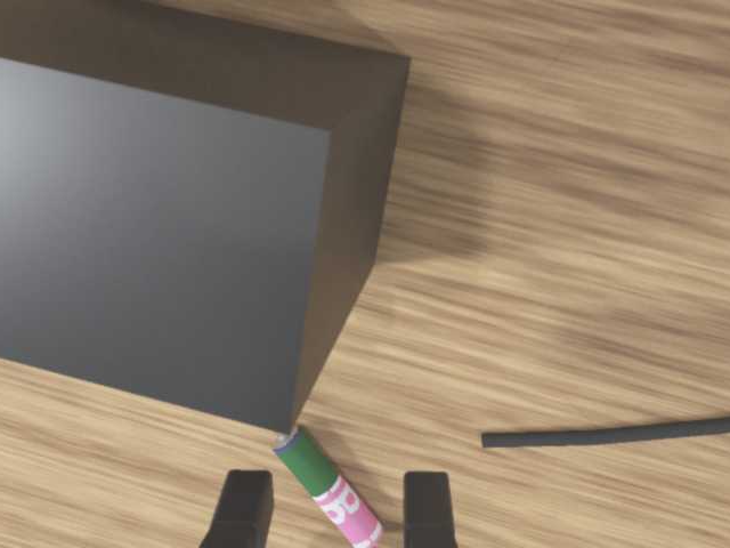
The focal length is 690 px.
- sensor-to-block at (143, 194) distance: 10.6 cm.
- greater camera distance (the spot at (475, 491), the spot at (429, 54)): The spot at (475, 491).
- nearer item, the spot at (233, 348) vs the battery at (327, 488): The spot at (233, 348).
